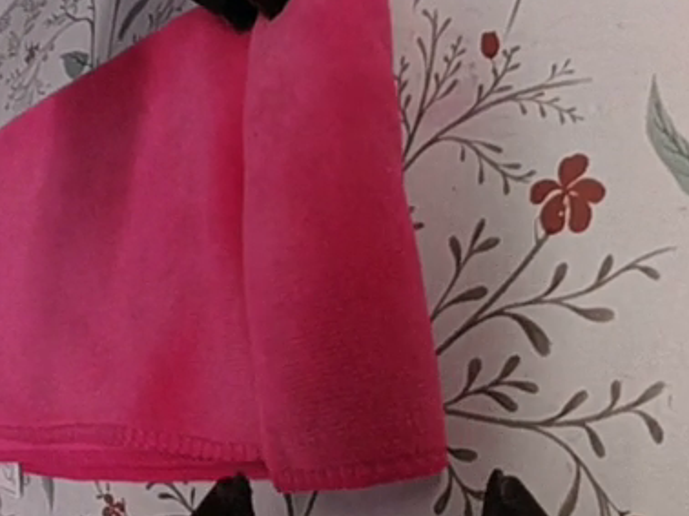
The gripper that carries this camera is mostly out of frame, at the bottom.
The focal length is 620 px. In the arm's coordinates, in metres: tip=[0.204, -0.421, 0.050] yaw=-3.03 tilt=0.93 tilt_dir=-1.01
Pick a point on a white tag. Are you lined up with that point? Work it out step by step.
White tag: at (10, 476)
Spot straight below the gripper: (440, 486)
Offset right in the image ≈ -0.200 m
Offset up in the image ≈ -0.022 m
Image right, in the arm's axes = (cos(yaw), sin(yaw)) = (cos(-3.03), sin(-3.03)) = (-0.994, -0.111)
Image up, in the arm's axes = (-sin(yaw), cos(yaw)) = (0.111, -0.994)
Move = offset right × image right + offset up × image up = -0.200 × (-0.994, -0.111) + (-0.022) × (0.111, -0.994) = (0.196, 0.044) m
Target = tip + move = (0.204, -0.421) + (0.196, 0.044) = (0.400, -0.377) m
Length of the move = √(0.196² + 0.044²) = 0.201 m
Lined up (within 0.02 m)? 0.201 ≥ 0.02, so no
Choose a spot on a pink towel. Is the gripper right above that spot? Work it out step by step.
Pink towel: at (183, 299)
Spot straight below the gripper: (440, 486)
Offset right in the image ≈ -0.079 m
Offset up in the image ≈ 0.046 m
Image right, in the arm's axes = (cos(yaw), sin(yaw)) = (cos(-3.03), sin(-3.03)) = (-0.994, -0.111)
Image up, in the arm's axes = (-sin(yaw), cos(yaw)) = (0.111, -0.994)
Move = offset right × image right + offset up × image up = -0.079 × (-0.994, -0.111) + 0.046 × (0.111, -0.994) = (0.084, -0.037) m
Target = tip + move = (0.204, -0.421) + (0.084, -0.037) = (0.288, -0.458) m
Length of the move = √(0.084² + (-0.037)²) = 0.092 m
Lined up (within 0.02 m)? 0.092 ≥ 0.02, so no
